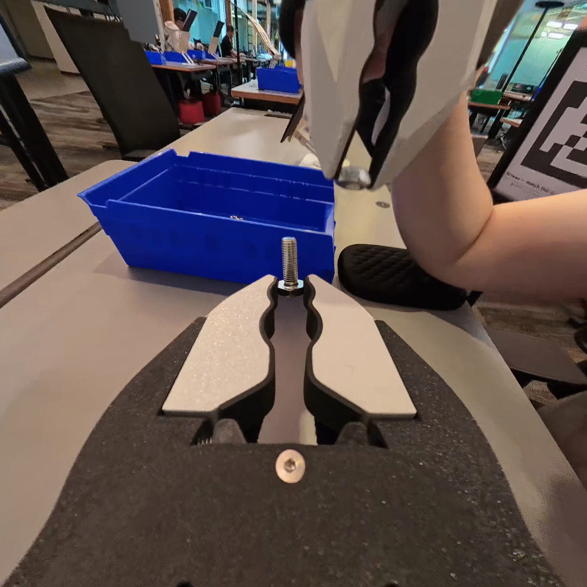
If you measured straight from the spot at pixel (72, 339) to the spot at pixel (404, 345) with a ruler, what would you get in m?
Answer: 0.316 m or so.
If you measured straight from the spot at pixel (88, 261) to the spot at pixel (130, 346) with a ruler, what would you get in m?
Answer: 0.176 m or so.
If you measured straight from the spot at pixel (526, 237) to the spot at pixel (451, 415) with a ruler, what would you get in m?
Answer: 0.295 m or so.
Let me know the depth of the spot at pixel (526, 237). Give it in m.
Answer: Roughly 0.258 m.
